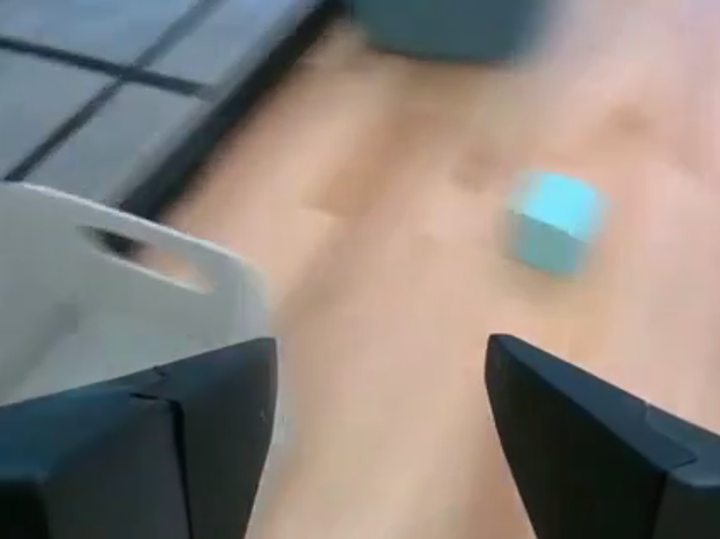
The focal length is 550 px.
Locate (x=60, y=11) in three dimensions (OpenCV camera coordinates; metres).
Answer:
(-1.271, -1.097, 2.245)

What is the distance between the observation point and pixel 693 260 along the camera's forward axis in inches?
10.03

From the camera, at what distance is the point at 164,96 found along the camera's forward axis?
70.81 inches

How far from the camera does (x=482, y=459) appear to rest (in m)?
0.211

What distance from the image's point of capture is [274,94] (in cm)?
36.1

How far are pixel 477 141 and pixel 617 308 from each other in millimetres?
122

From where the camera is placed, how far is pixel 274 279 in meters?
0.270

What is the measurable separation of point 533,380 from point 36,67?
94.74 inches

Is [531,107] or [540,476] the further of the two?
[531,107]

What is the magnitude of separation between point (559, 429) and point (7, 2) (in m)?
3.028

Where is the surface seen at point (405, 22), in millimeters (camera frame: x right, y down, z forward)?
(28, -153, 343)

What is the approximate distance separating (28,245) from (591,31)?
35.5 cm

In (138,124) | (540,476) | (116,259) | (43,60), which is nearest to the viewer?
(540,476)

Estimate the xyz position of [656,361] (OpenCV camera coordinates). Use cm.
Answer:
(11.9, 3.7, 22.8)

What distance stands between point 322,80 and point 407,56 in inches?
2.34

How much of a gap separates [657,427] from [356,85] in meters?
0.322

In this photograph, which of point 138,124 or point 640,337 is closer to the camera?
point 640,337

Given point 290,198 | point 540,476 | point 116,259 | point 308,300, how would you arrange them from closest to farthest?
1. point 540,476
2. point 116,259
3. point 308,300
4. point 290,198

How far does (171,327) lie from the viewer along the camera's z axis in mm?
238

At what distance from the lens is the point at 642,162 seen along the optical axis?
0.964ft

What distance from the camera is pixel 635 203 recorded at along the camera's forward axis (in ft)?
0.912

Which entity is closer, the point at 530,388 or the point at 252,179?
the point at 530,388

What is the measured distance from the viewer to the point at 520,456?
3.63 inches
